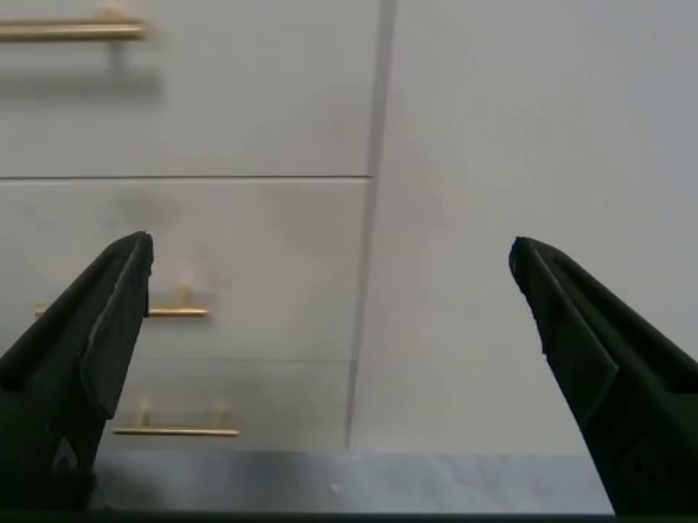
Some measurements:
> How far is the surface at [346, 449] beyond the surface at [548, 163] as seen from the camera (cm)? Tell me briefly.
Something like 33 cm.
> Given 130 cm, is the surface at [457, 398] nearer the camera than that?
Yes.
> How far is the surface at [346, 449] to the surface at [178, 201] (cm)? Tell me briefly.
Straight line: 48 cm.
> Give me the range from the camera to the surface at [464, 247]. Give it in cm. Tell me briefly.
Depth: 41 cm.
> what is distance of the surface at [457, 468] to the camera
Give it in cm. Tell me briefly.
Around 72 cm.
